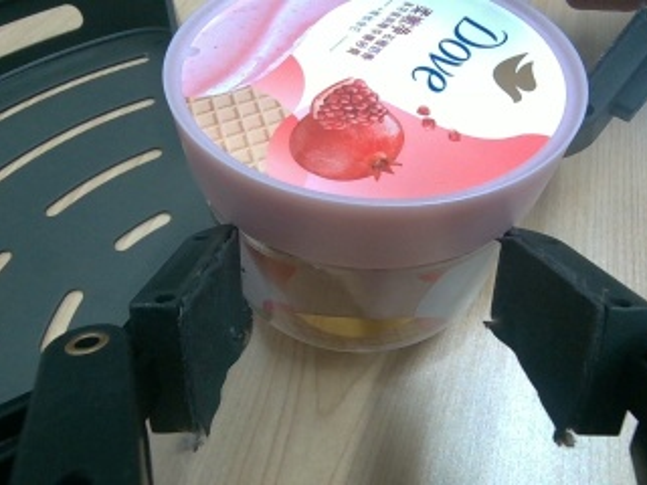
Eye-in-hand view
the spot at (387, 156) camera distance:
7.6 centimeters
the tub at (366, 152) range from camera:
7.6 centimeters
the spot at (387, 156) / the tub at (366, 152) distance:
0.4 centimeters
